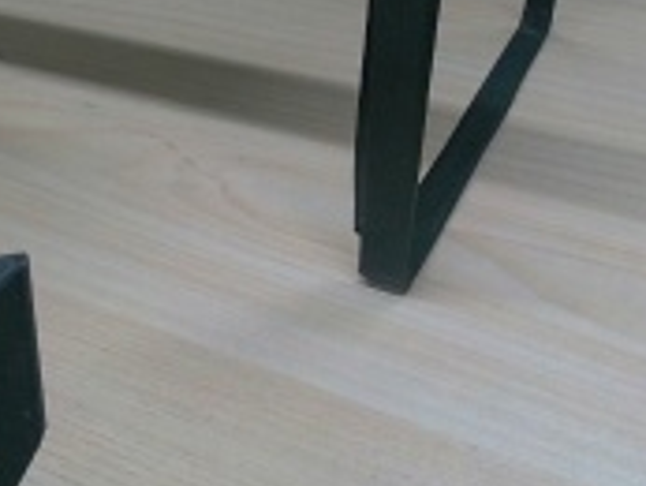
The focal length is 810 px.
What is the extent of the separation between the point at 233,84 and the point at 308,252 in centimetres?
7.2

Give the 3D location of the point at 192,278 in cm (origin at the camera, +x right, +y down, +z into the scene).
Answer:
(-2.1, 0.6, 13.3)

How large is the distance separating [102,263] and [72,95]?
2.73 inches

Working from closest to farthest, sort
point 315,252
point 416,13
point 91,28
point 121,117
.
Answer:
point 416,13 → point 315,252 → point 121,117 → point 91,28

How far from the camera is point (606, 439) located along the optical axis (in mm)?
107

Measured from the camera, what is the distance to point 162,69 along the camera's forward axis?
0.667 ft

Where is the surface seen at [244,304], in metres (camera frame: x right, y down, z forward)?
(-0.012, 0.010, 0.128)

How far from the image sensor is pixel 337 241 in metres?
0.14

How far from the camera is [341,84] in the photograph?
0.655 feet

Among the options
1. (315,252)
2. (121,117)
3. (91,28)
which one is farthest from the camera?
(91,28)

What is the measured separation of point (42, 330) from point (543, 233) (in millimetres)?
87

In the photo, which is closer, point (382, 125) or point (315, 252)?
point (382, 125)

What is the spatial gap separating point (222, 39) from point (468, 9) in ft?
0.26

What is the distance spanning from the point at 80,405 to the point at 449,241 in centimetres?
6.9

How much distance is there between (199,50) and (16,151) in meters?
0.07

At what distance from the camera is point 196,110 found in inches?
7.29

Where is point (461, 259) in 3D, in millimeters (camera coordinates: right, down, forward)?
(24, 3, 140)

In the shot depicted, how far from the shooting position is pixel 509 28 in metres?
0.24

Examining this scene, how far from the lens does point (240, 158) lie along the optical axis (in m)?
0.17

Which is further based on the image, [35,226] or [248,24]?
[248,24]

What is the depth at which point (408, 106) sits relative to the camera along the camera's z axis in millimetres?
111

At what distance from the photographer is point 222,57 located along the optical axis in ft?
0.69

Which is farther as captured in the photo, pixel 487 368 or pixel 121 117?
pixel 121 117
